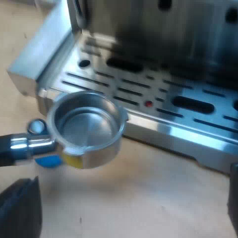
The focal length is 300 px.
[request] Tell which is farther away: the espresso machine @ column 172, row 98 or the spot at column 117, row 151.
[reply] The espresso machine @ column 172, row 98 is the farther one.
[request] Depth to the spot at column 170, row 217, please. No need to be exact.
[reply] It's roughly 37 centimetres from the lens.
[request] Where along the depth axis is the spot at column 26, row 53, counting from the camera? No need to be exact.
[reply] 47 centimetres from the camera.
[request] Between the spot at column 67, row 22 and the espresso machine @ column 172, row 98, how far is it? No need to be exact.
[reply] Roughly 23 centimetres.
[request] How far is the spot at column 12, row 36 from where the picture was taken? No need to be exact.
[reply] Roughly 58 centimetres.
